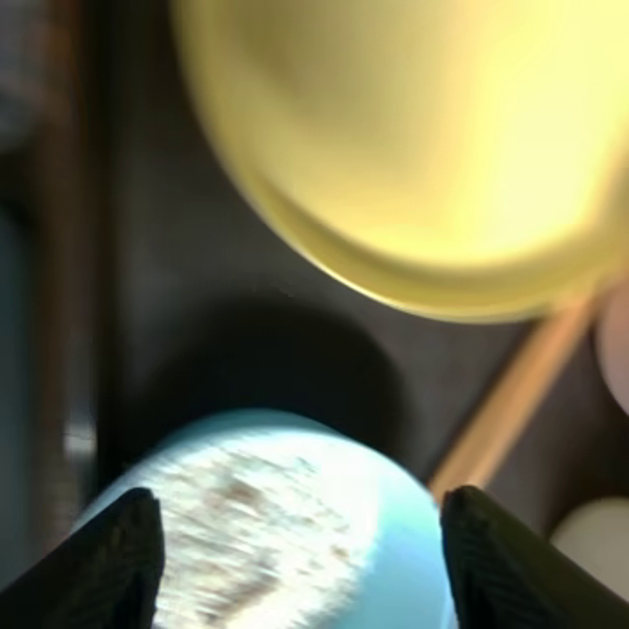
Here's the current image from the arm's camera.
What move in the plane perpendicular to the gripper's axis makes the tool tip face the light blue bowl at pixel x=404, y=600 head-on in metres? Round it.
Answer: The alignment correction needed for the light blue bowl in the end effector's frame is 0.04 meters to the right and 0.10 meters down.
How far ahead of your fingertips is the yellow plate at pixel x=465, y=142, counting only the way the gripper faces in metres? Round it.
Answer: In the gripper's forward direction, the gap from the tips to the yellow plate measures 0.13 meters.
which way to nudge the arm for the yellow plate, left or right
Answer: With the gripper as reference, the yellow plate sits to the right.
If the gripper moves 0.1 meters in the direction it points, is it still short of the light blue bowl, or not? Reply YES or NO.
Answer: NO
